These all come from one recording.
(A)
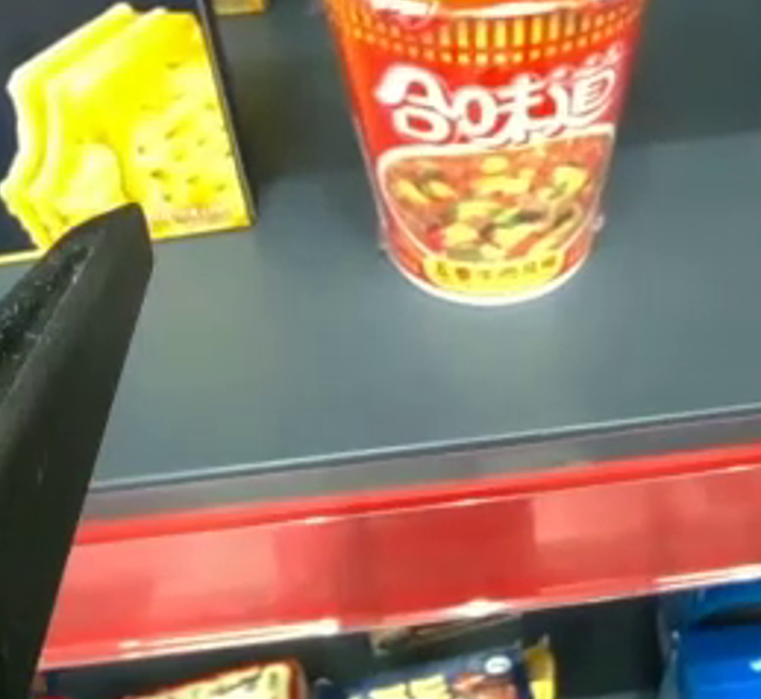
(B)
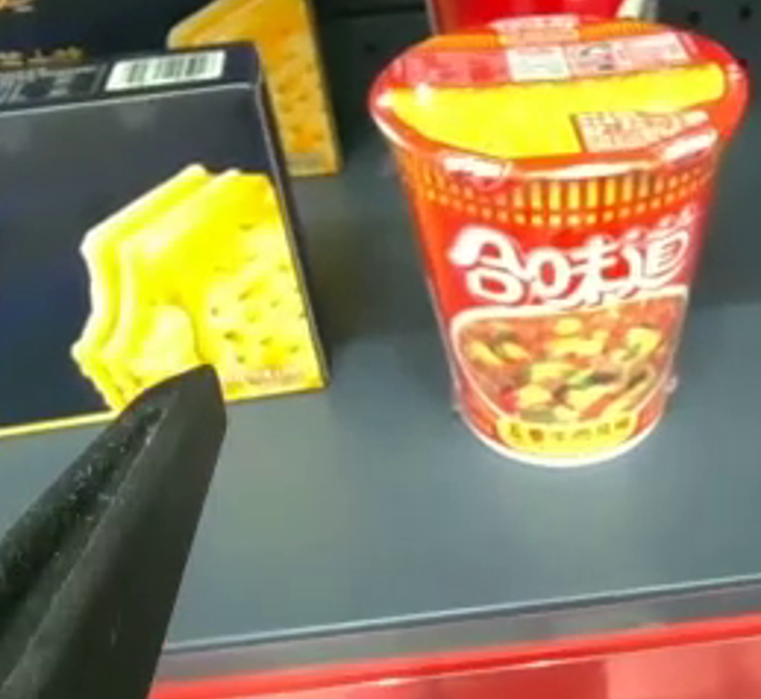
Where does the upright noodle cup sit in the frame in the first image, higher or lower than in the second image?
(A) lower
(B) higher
(B)

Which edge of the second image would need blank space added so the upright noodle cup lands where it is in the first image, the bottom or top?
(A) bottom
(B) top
(A)

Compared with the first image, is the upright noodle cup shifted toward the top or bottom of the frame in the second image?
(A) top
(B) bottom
(B)

